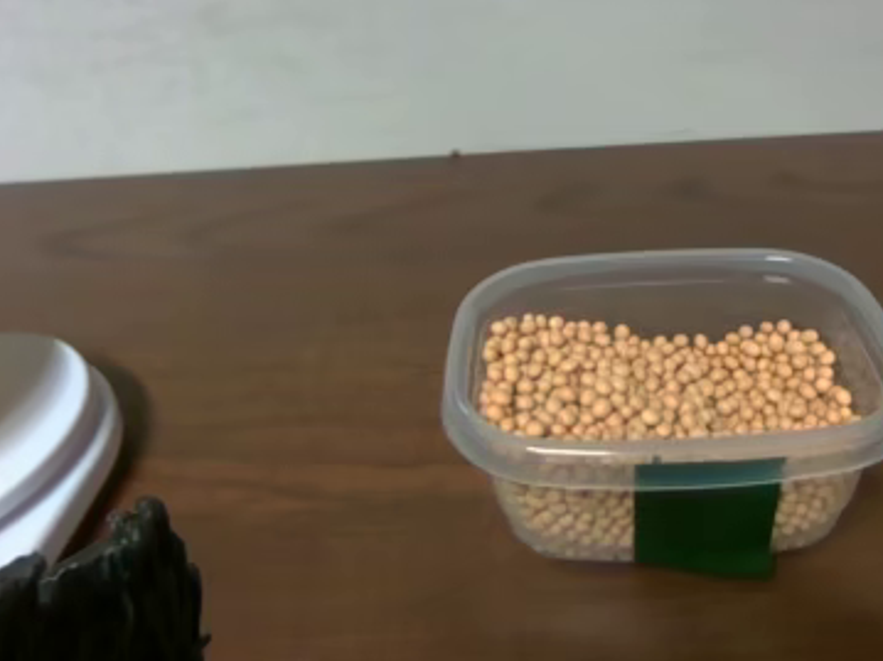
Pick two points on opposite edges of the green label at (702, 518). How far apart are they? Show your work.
True size ~ 4.8 cm
Edge pixels: (633, 518), (776, 518)
Apparent size = 776 - 633 = 143 px
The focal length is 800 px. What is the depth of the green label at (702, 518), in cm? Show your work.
Depth = focal length * true size / apparent size = 800 * 4.8 / 143 = 26.9 cm
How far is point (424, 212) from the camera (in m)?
0.54
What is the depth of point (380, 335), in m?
0.42
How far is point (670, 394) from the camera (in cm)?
29.3
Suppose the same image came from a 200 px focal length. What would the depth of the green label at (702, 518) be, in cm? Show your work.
Depth = focal length * true size / apparent size = 200 * 4.8 / 143 = 6.7 cm
